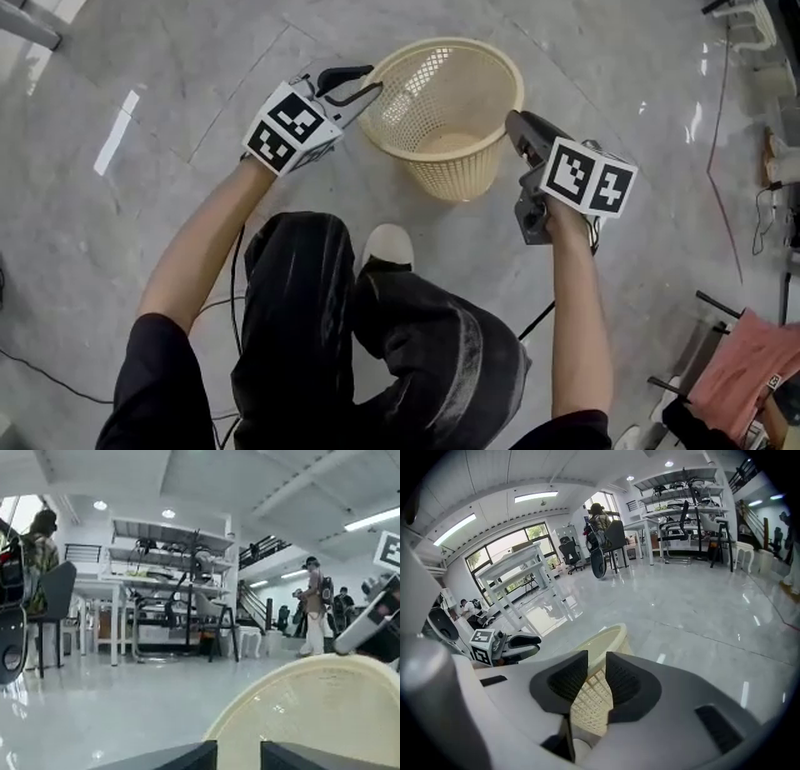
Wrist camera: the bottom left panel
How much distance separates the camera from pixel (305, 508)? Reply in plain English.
Pixel (305, 508) sits about 10.8 feet away.
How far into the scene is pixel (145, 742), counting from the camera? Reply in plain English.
Roughly 1.7 feet.
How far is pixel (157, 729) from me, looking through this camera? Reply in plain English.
That's 1.9 feet.
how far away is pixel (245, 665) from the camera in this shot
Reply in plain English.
The camera is 6.3 feet from pixel (245, 665).
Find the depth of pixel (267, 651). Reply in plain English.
Approximately 9.8 feet.
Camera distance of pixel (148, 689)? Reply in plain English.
Depth: 3.5 feet.
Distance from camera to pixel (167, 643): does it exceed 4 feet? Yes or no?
yes
